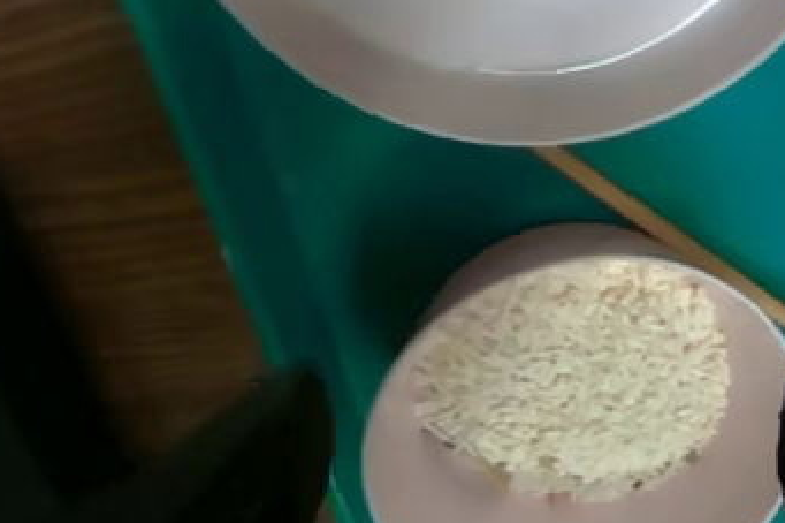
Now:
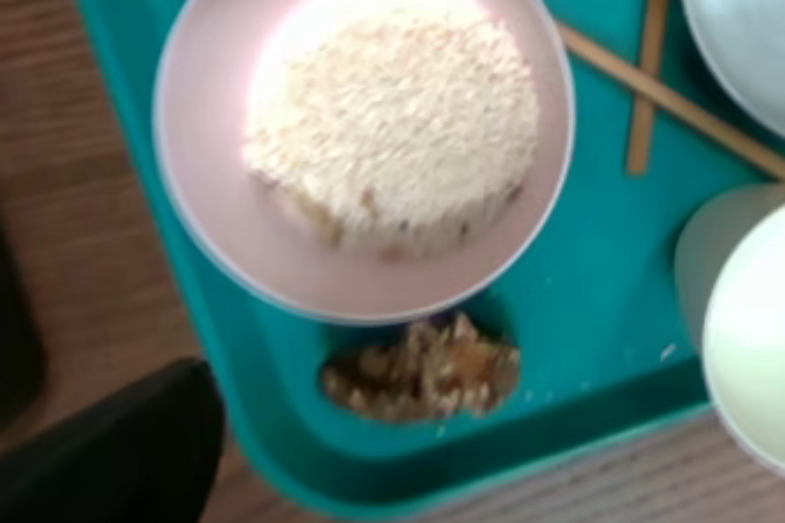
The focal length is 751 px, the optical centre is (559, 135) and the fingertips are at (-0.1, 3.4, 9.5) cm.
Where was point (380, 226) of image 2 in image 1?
[553, 477]
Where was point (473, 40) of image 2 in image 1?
[669, 306]
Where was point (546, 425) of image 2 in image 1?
out of view
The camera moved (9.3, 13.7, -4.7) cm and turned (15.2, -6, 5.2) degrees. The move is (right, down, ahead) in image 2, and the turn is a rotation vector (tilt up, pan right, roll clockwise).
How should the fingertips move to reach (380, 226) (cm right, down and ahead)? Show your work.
Same point in image 1: (553, 477)
Lens distortion: small
With the camera's turn undone = (553, 477) rotated by (-15.2, 6, -5.2) degrees = (686, 757)
Parallax in y = 757 − 226 = 531 px
Pixels from centre = 757 − 135 = 622 px
Depth = (focal length × move down − pixels from centre × move ahead) / parallax = (751 × 13.7 − 622 × (-4.7)) / 531 = (10288.7 − (-2923.4)) / 531 = 13212.1 / 531 = 24.9 cm
Right of the camera = (x − centre x) × depth / focal length = (380 − 559) × 24.9 / 751 = -5.9 cm
Down from the camera = (y − centre y) × depth / focal length = (226 − 135) × 24.9 / 751 = 3.0 cm
From the fingertips = (right, down, depth) − fingertips = (-5.9, 3.0, 24.9) − (-0.1, 3.4, 9.5) = (-5.8, -0.4, 15.4) cm
Between the fingers? no
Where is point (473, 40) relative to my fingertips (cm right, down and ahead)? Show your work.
Same point in image 1: (669, 306)
Lens distortion: small
With the camera's turn undone = (669, 306) rotated by (-15.2, 6, -5.2) degrees = (794, 525)
Parallax in y = 525 − 40 = 485 px
Pixels from centre = 525 − 135 = 390 px
Depth = (focal length × move down − pixels from centre × move ahead) / parallax = (751 × 13.7 − 390 × (-4.7)) / 485 = (10288.7 − (-1833)) / 485 = 12121.7 / 485 = 25.0 cm
Right of the camera = (x − centre x) × depth / focal length = (473 − 559) × 25.0 / 751 = -2.9 cm
Down from the camera = (y − centre y) × depth / focal length = (40 − 135) × 25.0 / 751 = -3.2 cm
From the fingertips = (right, down, depth) − fingertips = (-2.9, -3.2, 25.0) − (-0.1, 3.4, 9.5) = (-2.8, -6.6, 15.5) cm
Between the fingers? no
